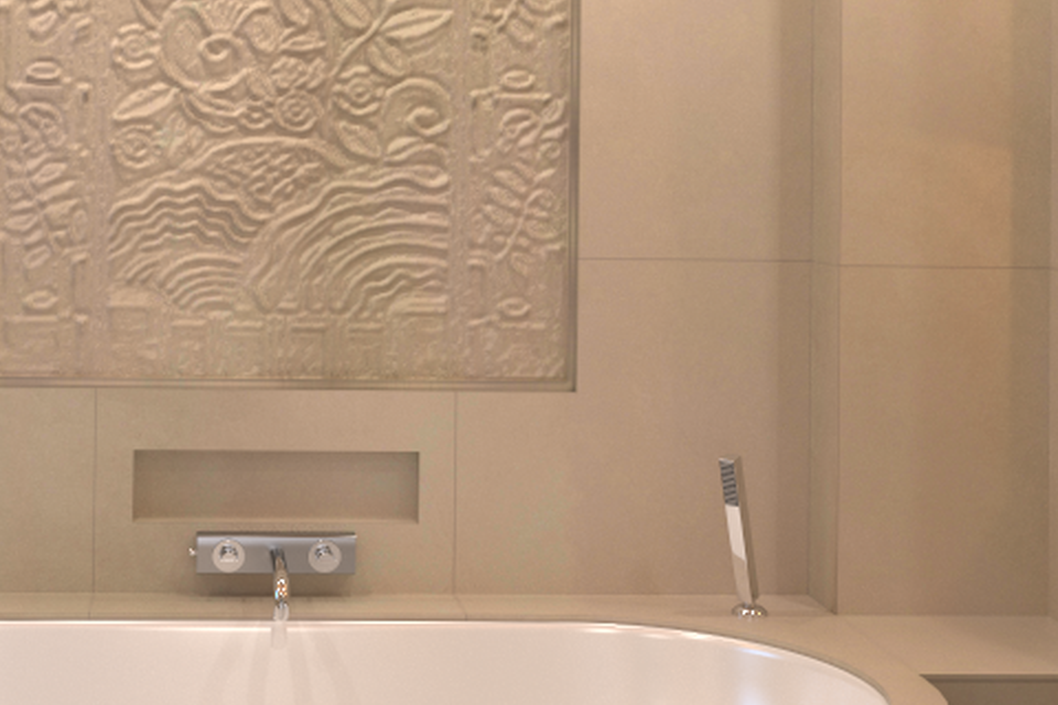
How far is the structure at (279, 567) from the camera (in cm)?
333.8
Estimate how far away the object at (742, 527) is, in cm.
333.8
